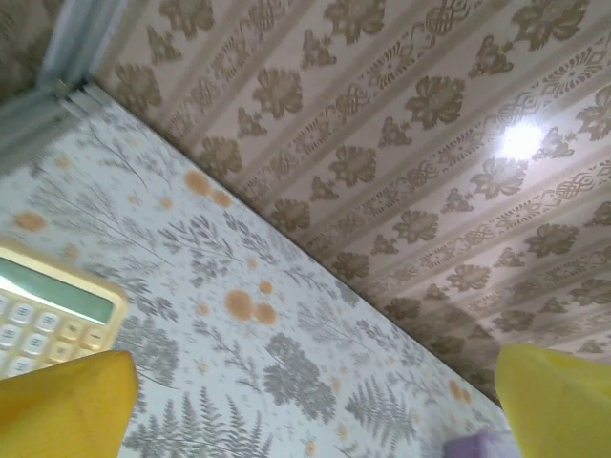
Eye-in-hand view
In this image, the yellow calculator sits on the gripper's left.
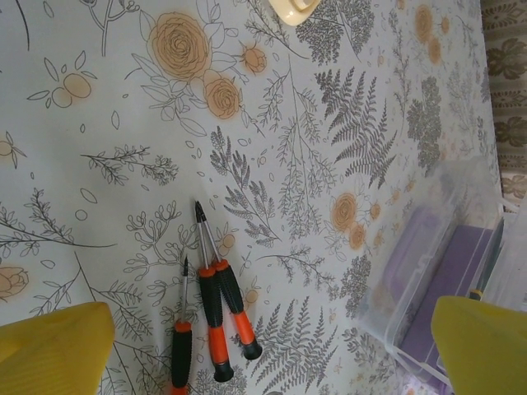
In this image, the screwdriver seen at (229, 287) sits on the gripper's left.
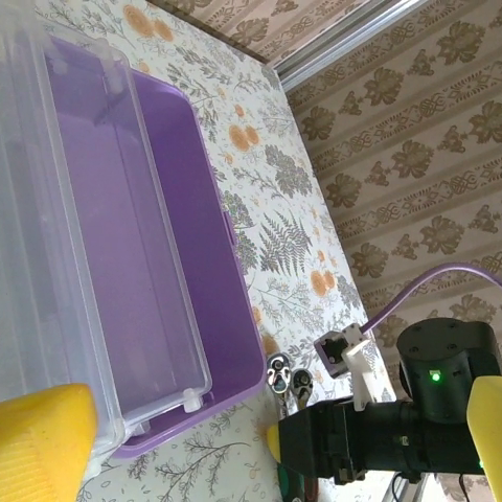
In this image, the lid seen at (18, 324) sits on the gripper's left.
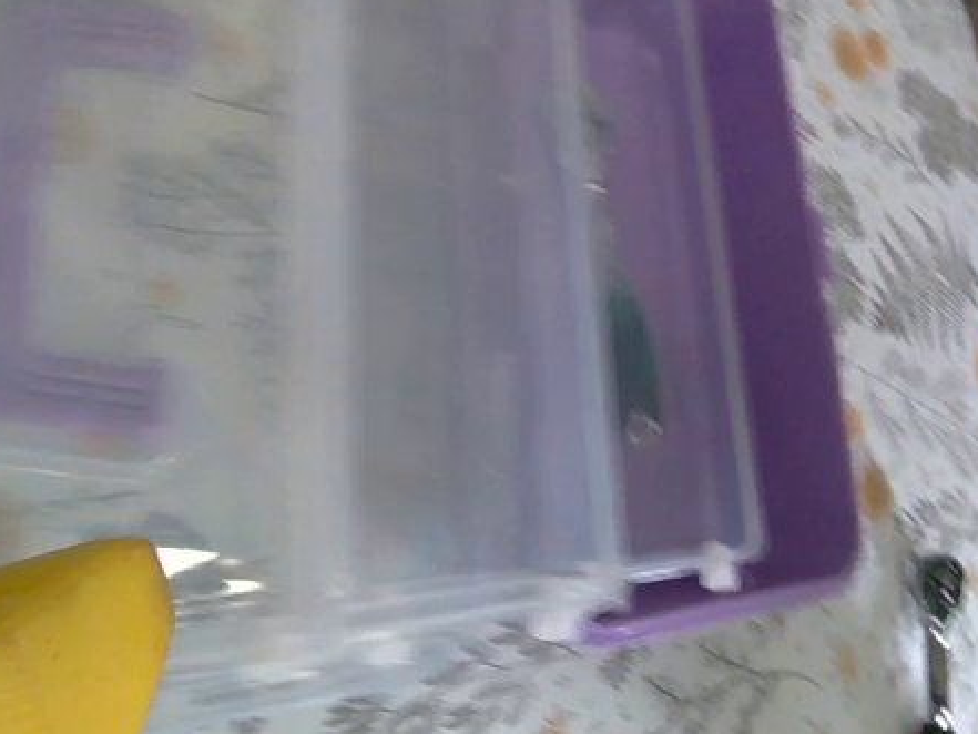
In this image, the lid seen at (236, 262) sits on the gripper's left.
